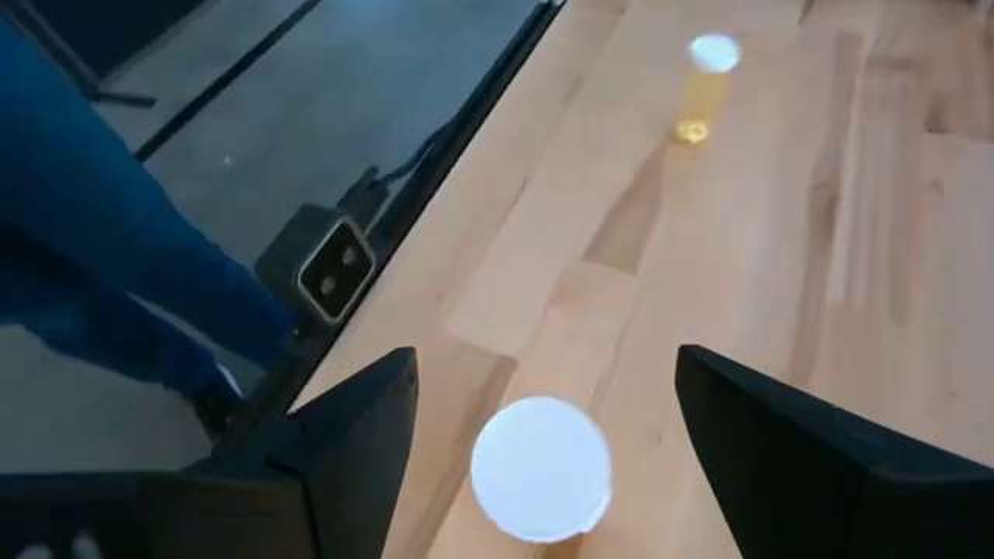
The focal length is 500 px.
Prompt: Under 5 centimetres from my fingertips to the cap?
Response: no

